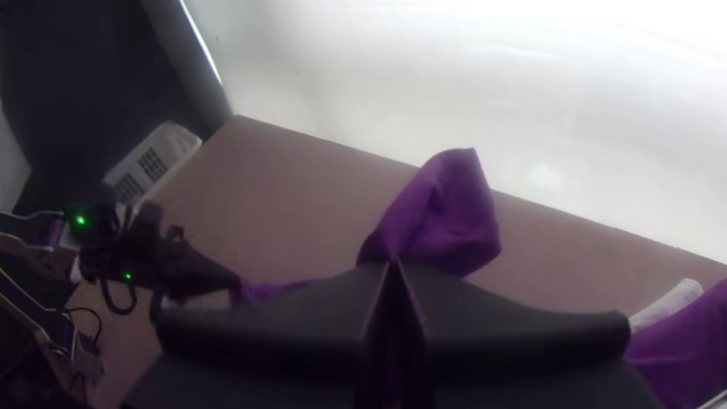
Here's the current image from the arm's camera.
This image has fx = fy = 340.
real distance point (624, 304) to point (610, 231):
111 millimeters
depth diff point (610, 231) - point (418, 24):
-116 millimeters
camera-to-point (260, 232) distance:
558 millimeters
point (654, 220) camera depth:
431 millimeters
